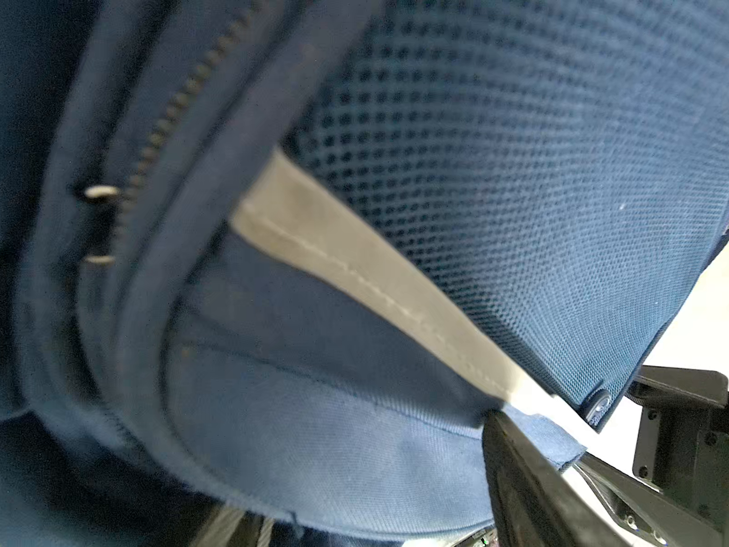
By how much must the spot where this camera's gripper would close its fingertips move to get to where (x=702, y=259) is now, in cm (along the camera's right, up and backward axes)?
(16.0, 5.4, -4.2)

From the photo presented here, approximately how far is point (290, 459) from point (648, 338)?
7.38 inches

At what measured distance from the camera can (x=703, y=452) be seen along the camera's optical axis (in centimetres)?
17.1

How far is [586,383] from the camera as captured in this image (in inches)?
5.32

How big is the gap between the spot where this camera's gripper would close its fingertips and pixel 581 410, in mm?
114

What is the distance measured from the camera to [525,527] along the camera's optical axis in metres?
0.07

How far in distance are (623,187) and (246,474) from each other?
111 mm

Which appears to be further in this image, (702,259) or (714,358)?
(714,358)

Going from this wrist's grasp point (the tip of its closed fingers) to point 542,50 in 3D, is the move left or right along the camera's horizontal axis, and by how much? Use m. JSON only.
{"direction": "right", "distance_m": 0.023}

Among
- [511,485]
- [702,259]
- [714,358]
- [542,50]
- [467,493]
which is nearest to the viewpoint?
[542,50]

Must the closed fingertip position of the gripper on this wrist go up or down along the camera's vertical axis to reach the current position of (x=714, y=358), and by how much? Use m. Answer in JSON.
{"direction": "down", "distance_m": 0.116}

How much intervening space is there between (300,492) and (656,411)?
0.792ft

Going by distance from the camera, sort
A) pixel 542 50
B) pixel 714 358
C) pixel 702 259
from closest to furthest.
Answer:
pixel 542 50 → pixel 702 259 → pixel 714 358

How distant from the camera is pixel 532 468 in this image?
0.218ft

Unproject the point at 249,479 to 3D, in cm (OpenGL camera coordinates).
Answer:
(-2.6, -4.4, -7.4)

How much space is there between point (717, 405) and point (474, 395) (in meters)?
0.20

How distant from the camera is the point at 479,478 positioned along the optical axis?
112mm

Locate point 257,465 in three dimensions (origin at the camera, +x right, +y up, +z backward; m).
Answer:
(-0.025, -0.043, -0.077)

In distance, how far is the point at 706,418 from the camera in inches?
6.92

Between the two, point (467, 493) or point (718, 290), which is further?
point (718, 290)

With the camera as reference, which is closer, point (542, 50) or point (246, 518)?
point (542, 50)

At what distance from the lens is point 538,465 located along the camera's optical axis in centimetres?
6.8

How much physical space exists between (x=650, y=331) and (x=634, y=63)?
159 mm

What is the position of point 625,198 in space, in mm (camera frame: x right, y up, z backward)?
(65, 18, -71)

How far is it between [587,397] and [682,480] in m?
0.12

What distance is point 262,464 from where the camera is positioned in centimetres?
7.7

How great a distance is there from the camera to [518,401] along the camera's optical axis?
0.10 metres
